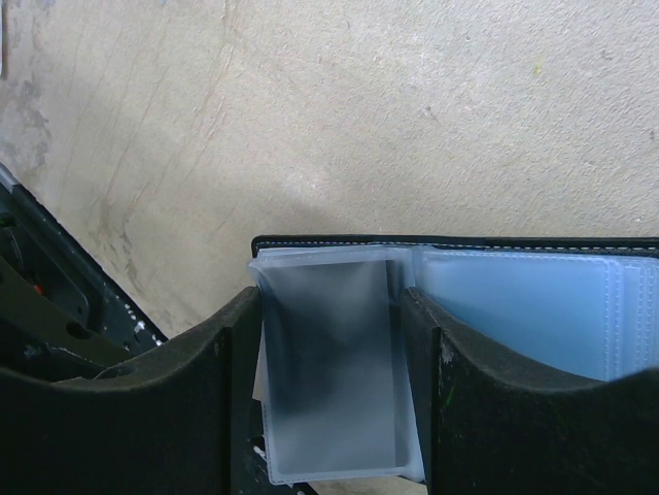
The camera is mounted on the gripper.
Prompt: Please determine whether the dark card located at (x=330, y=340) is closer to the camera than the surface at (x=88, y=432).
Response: No

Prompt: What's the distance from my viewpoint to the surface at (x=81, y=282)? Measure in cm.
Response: 27.9 centimetres

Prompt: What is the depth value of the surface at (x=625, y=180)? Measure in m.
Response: 0.111 metres

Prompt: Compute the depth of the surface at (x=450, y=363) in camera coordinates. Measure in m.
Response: 0.085 metres

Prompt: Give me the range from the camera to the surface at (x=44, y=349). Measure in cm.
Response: 13.2 centimetres

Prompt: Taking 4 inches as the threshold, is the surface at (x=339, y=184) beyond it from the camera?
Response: Yes

